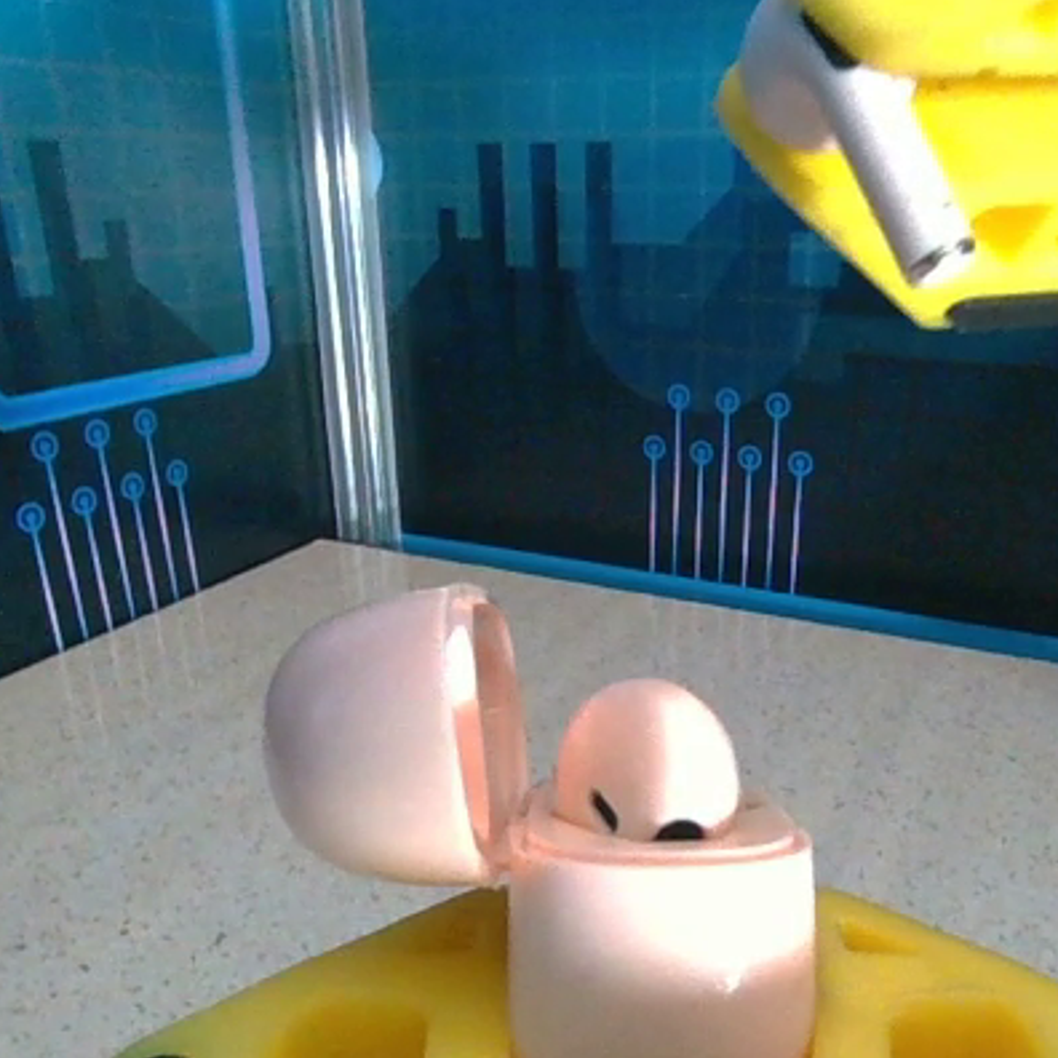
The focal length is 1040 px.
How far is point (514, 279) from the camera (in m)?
0.764
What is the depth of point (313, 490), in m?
0.834
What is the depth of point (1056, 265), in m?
0.113
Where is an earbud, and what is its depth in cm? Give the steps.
Position in the image: (647, 770)
Opposite edges: (559, 760), (733, 760)
Size in pixels = 733 - 559 = 174 px
Physical size: about 1.2 cm
Depth = focal length * physical size / size in pixels = 1040 * 1.2 / 174 = 7.2 cm
